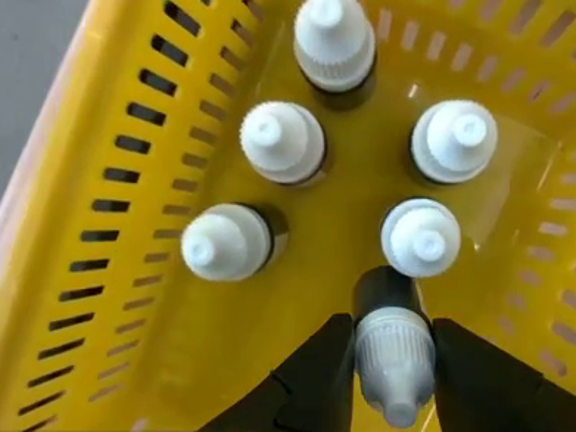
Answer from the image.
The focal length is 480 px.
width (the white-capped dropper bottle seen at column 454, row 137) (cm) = 1.8
